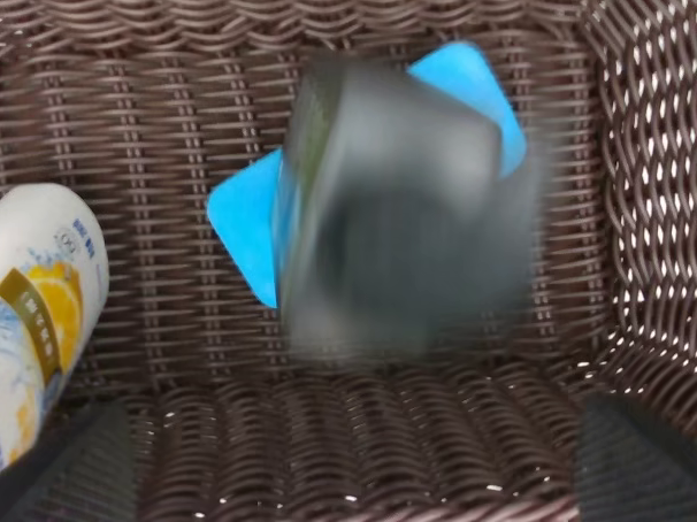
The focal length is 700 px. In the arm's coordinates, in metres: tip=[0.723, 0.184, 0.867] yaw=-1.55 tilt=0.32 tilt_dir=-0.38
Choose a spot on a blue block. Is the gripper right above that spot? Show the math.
Blue block: pixel (242, 230)
Going straight down, the gripper lands at: (291, 281)
Offset right in the image ≈ -0.020 m
Offset up in the image ≈ 0.022 m
Image right, in the arm's axes = (cos(yaw), sin(yaw)) = (cos(-1.55), sin(-1.55)) = (0.021, -1.000)
Image up, in the arm's axes = (-sin(yaw), cos(yaw)) = (1.000, 0.021)
Move = offset right × image right + offset up × image up = -0.020 × (0.021, -1.000) + 0.022 × (1.000, 0.021) = (0.022, 0.020) m
New position = tip + move = (0.723, 0.184) + (0.022, 0.020) = (0.745, 0.204) m
Length of the move = √(0.022² + 0.020²) = 0.030 m
Lined up (within 0.02 m)? 0.030 ≥ 0.02, so no
